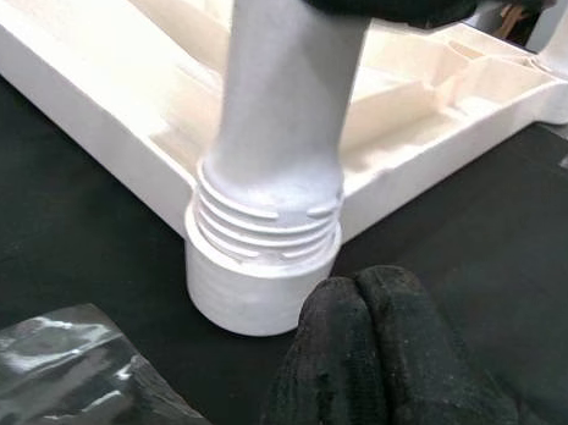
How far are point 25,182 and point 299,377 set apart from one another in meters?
0.216

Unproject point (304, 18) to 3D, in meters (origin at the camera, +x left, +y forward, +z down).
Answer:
(-0.005, 0.125, -0.048)

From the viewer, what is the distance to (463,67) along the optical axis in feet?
1.305

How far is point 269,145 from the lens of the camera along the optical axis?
151 mm

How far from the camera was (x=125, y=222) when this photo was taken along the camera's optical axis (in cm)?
22.8

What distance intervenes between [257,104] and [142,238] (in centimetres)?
10.4

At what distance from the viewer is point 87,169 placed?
0.255 meters

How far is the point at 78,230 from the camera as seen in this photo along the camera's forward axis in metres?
0.221

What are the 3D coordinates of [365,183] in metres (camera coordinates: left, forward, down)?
(-0.038, 0.226, -0.013)

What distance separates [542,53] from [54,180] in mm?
398

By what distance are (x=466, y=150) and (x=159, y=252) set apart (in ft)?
0.686

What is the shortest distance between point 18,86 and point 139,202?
0.110 metres

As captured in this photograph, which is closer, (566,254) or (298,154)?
(298,154)

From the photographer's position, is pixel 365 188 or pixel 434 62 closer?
pixel 365 188

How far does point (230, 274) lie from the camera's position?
0.170m

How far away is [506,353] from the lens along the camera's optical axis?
0.204 metres

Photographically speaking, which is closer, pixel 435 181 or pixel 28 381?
pixel 28 381

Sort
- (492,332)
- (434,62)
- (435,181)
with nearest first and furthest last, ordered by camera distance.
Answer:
(492,332), (435,181), (434,62)

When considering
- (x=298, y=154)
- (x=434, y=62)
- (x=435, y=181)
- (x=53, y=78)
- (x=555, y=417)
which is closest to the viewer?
(x=298, y=154)

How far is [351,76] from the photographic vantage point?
0.145 metres

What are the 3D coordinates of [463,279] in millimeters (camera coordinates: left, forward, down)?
(-90, 239, 33)

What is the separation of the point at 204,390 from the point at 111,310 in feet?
0.160

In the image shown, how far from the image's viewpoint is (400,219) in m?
0.269
